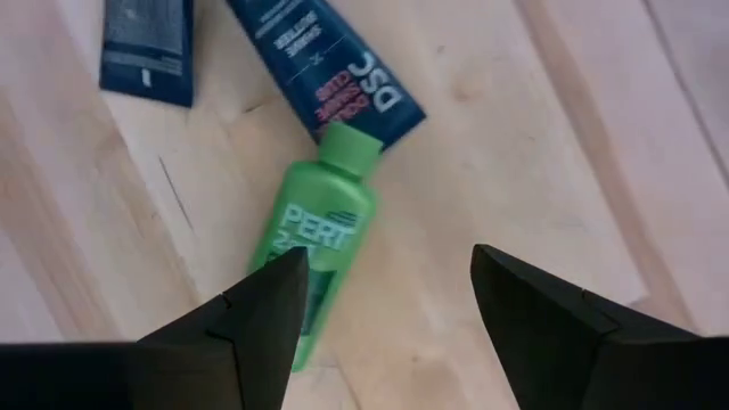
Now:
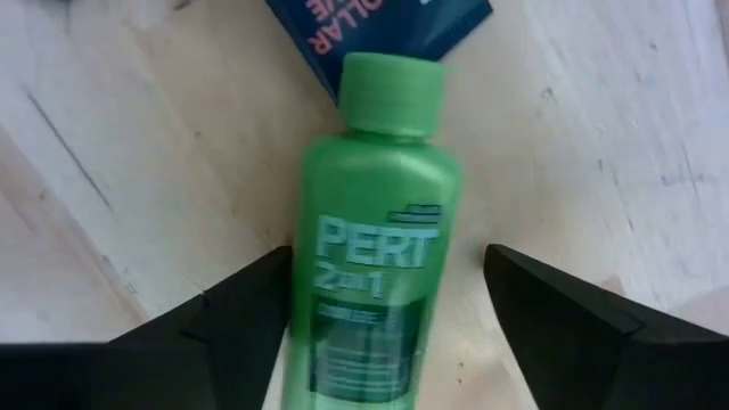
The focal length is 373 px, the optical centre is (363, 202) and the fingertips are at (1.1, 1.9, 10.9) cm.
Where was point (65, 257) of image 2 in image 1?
[158, 256]
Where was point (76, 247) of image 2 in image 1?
[166, 250]
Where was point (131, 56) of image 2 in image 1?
[217, 137]
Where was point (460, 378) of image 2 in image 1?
[413, 372]
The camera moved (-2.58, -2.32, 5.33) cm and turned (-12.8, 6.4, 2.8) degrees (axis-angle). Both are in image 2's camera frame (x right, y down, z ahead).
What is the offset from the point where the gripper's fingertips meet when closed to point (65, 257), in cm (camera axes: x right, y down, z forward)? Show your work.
Match in image 1: (158, 256)
Lens distortion: small
Corrected for the turn = (158, 256) rotated by (12.8, -6.4, -2.8) degrees = (104, 185)
Shift in y = 185 - 257 = -72 px
Pixels from centre = 185 - 202 = -17 px
Depth = (focal length * move down - pixels from centre * move ahead) / shift = (373 * (-2.32) - (-17) * 5.33) / (-72) = (-865.36 - (-90.61)) / (-72) = -774.75 / (-72) = 10.8 cm
Right of the camera ≈ -8.8 cm
Down from the camera ≈ 1.6 cm
From the fingertips = (right, down, depth) - fingertips = (-8.8, 1.6, 10.8) - (1.1, 1.9, 10.9) = (-9.9, -0.3, -0.1) cm
Would closing now pinch that exact spot? no
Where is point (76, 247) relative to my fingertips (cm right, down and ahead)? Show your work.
Match in image 1: (166, 250)
Lens distortion: small
Corrected for the turn = (166, 250) rotated by (12.8, -6.4, -2.8) degrees = (111, 178)
Shift in y = 178 - 247 = -69 px
Pixels from centre = 178 - 202 = -24 px
Depth = (focal length * move down - pixels from centre * move ahead) / shift = (373 * (-2.32) - (-24) * 5.33) / (-69) = (-865.36 - (-127.92)) / (-69) = -737.44 / (-69) = 10.7 cm
Right of the camera = (x - centre x) * depth / focal length = (76 - 363) * 10.7 / 373 = -8.2 cm
Down from the camera = (y - centre y) * depth / focal length = (247 - 202) * 10.7 / 373 = 1.3 cm
From the fingertips = (right, down, depth) - fingertips = (-8.2, 1.3, 10.7) - (1.1, 1.9, 10.9) = (-9.3, -0.6, -0.2) cm
Would closing now pinch that exact spot? no
